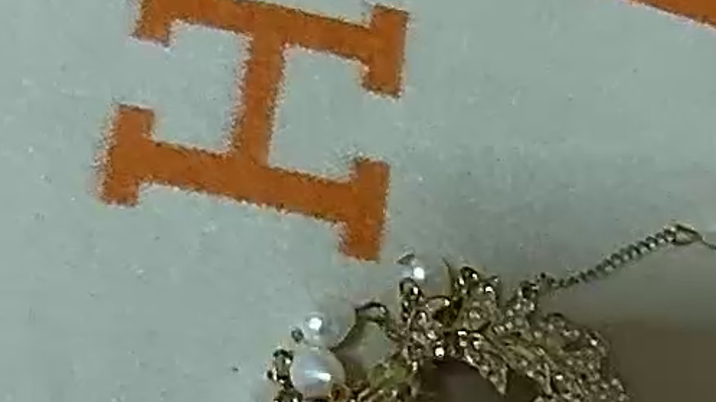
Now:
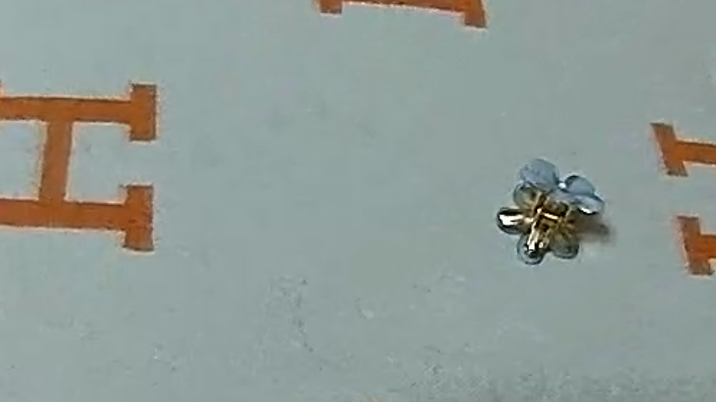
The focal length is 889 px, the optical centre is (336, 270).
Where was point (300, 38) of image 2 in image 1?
[58, 248]
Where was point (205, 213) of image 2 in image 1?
out of view
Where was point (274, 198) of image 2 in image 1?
out of view
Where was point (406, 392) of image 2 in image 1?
out of view
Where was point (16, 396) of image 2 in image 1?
out of view
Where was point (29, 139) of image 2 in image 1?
out of view
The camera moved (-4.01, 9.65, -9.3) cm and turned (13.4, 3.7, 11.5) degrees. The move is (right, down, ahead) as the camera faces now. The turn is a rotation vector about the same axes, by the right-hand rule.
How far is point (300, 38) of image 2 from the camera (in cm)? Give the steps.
Same point in image 1: (58, 248)
Lens distortion: too large to triangulate
Depth by eye ≈ 22.0 cm
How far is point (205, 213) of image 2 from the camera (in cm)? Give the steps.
Same point in image 1: out of view, so can't triangulate
Depth by eye ≈ 19.6 cm
